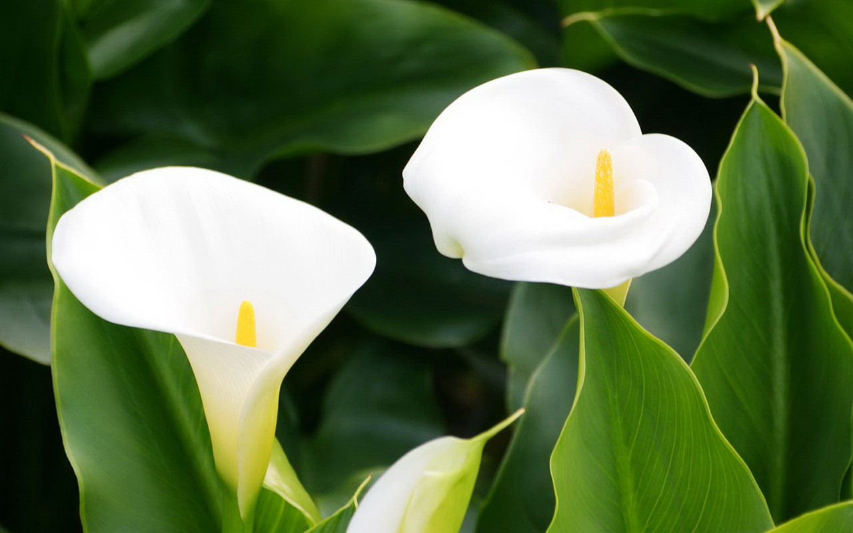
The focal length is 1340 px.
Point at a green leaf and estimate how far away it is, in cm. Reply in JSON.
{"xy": [140, 420], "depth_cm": 48.4}
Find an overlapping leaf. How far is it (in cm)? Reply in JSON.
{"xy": [644, 441], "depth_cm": 43.5}
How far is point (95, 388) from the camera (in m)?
0.47
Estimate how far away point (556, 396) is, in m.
0.54
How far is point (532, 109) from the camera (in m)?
0.43
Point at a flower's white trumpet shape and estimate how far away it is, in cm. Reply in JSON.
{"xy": [216, 290], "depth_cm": 43.6}
